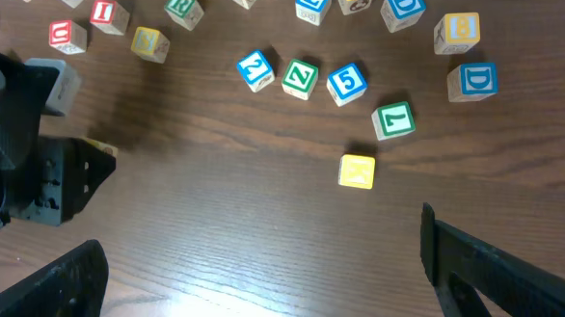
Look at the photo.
> What move in the gripper's own frame would carry the fingertips to the blue-faced cube near (312, 3)?
a: 6.1 cm to the left, 6.8 cm up and 29.3 cm forward b: 6.1 cm to the right, 6.8 cm up and 29.3 cm forward c: 6.1 cm to the left, 6.8 cm down and 29.3 cm forward d: 6.1 cm to the right, 6.8 cm down and 29.3 cm forward
b: 6.1 cm to the right, 6.8 cm up and 29.3 cm forward
> The yellow block near (356, 164): left or right of the hand?
a: left b: right
b: right
> Ignoring left-right and up-down, how far ahead of the fingers along the tool axis is the yellow block near (356, 164)?
a: 82.9 cm b: 169.3 cm c: 40.6 cm d: 19.9 cm
d: 19.9 cm
